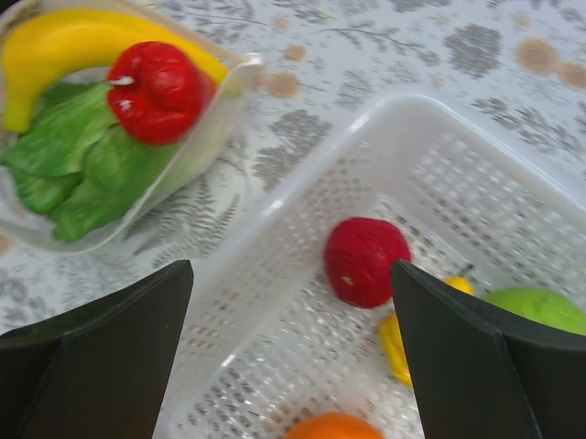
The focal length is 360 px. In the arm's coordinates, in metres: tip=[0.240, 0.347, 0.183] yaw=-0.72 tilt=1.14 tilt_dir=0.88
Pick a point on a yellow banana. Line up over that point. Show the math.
Yellow banana: at (59, 43)
Going straight down, the gripper lands at: (306, 297)
Gap right in the picture ≈ -0.156 m
Gap up in the picture ≈ 0.156 m
Picture right, in the arm's axes = (cos(yaw), sin(yaw)) = (cos(-0.72), sin(-0.72)) = (0.752, -0.659)
Picture up, in the arm's axes = (-sin(yaw), cos(yaw)) = (0.659, 0.752)
Move = gap right × picture right + gap up × picture up = -0.156 × (0.752, -0.659) + 0.156 × (0.659, 0.752) = (-0.015, 0.220) m
Goal = tip + move = (0.240, 0.347) + (-0.015, 0.220) = (0.225, 0.567) m
Length of the move = √((-0.015)² + 0.220²) = 0.221 m
Lined up before moving (within 0.02 m)? 0.221 ≥ 0.02, so no
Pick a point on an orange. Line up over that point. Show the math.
Orange: at (328, 425)
Going straight down, the gripper lands at: (306, 297)
Gap right in the picture ≈ 0.016 m
Gap up in the picture ≈ -0.087 m
Picture right, in the arm's axes = (cos(yaw), sin(yaw)) = (cos(-0.72), sin(-0.72)) = (0.752, -0.659)
Picture up, in the arm's axes = (-sin(yaw), cos(yaw)) = (0.659, 0.752)
Move = gap right × picture right + gap up × picture up = 0.016 × (0.752, -0.659) + (-0.087) × (0.659, 0.752) = (-0.045, -0.076) m
Goal = tip + move = (0.240, 0.347) + (-0.045, -0.076) = (0.195, 0.271) m
Length of the move = √((-0.045)² + (-0.076)²) = 0.088 m
Lined up before moving (within 0.02 m)? 0.088 ≥ 0.02, so no
